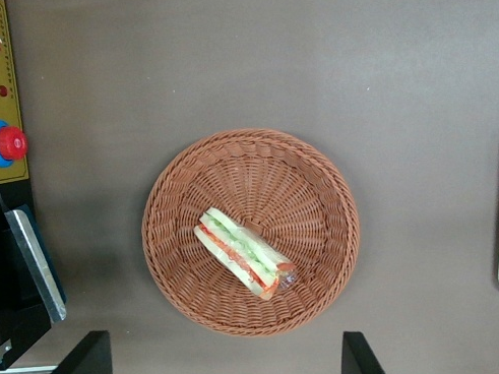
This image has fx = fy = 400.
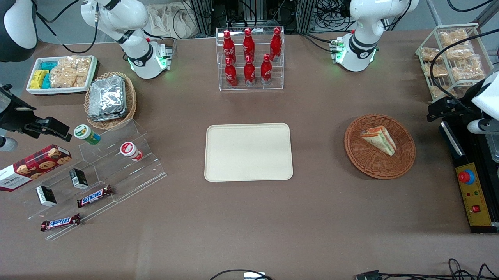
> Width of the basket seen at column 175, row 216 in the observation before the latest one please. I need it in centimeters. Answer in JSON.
{"value_cm": 29.5}
